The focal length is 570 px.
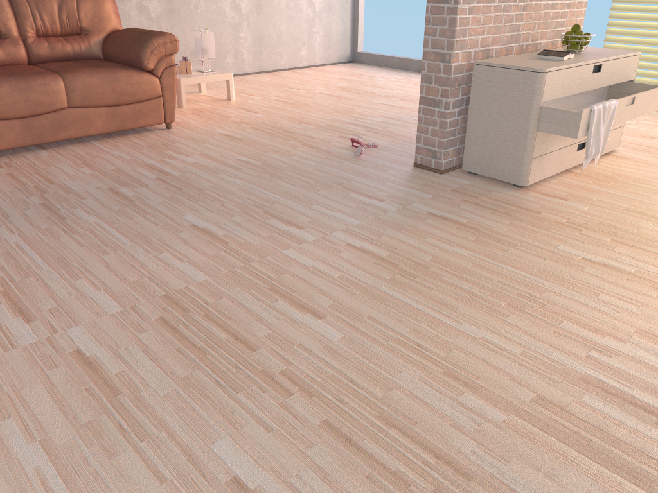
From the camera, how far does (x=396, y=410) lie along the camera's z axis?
1.46m

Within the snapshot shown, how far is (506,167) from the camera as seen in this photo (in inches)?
119

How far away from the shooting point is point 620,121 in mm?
3022

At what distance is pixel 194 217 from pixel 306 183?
70cm

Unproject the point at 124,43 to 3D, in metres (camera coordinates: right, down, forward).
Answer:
(-1.43, -1.43, 3.99)

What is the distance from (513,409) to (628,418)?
284mm

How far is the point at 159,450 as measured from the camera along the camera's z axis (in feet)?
4.36

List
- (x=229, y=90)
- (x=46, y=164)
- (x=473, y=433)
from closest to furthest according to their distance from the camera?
(x=473, y=433), (x=46, y=164), (x=229, y=90)

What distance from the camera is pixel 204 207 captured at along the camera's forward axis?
274 centimetres

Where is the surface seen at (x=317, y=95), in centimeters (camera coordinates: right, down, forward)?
(-11, -142, 534)

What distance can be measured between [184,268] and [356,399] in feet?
3.17

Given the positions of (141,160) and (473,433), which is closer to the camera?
(473,433)

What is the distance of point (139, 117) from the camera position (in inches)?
154

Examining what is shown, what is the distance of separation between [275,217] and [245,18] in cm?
429

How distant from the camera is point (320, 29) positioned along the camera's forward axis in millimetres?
6899

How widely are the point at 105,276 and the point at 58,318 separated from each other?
0.95 feet

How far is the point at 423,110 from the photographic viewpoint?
3.19m

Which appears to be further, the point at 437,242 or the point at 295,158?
the point at 295,158

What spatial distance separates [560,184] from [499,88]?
0.62 metres

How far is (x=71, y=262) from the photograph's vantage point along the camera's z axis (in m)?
2.20

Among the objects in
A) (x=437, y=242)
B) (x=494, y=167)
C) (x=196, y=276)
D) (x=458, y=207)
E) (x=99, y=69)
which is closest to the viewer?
(x=196, y=276)

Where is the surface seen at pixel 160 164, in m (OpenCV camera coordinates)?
(-0.99, -0.48, 3.34)

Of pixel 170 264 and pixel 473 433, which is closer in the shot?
pixel 473 433
